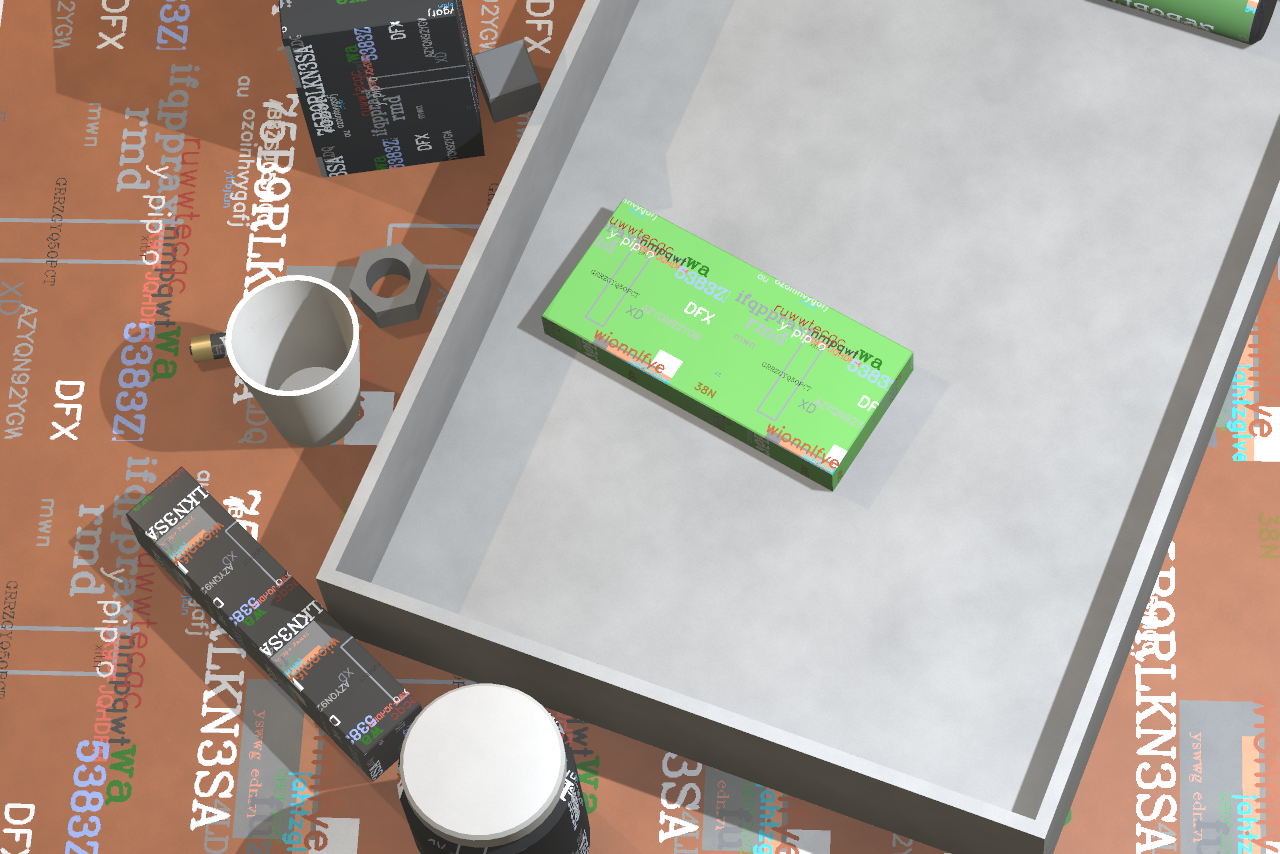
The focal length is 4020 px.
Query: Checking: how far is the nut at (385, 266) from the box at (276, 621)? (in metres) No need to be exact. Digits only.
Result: 0.2
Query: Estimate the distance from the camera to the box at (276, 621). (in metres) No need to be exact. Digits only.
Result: 2.1
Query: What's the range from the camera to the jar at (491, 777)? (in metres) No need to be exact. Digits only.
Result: 2.0
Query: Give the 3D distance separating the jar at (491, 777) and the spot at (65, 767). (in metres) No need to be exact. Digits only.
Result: 0.3
